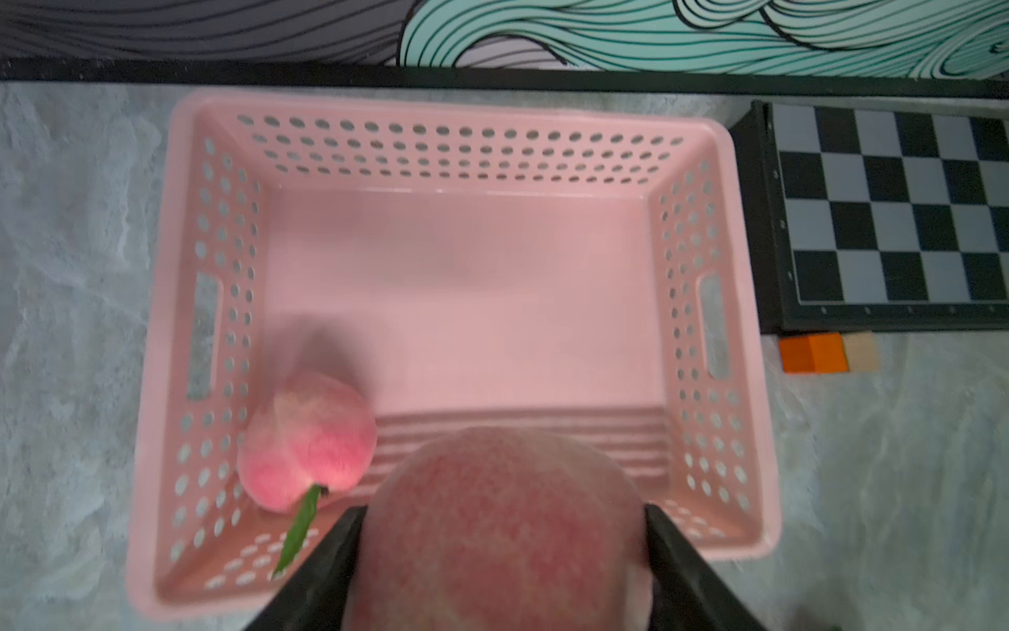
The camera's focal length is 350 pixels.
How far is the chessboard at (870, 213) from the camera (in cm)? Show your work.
Physical span ≈ 18.2 cm
Edges: (870, 110), (870, 328)
Span in the image = 328 − 110 = 218 px
Distance from the camera = focal length × physical span ÷ span in the image = 350 × 18.2 ÷ 218 = 29.2 cm
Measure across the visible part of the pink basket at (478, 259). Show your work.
Physical span ≈ 34.5 cm
Edges: (145, 359), (753, 294)
Span in the image = √((753 − 145)² + (359 − 294)²) = 611 px
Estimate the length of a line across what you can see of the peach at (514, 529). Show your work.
Physical span ≈ 6.5 cm
Edges: (362, 529), (644, 529)
Span in the image = 644 − 362 = 282 px
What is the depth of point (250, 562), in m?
0.192
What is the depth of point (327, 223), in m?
0.277
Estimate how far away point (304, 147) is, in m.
0.241
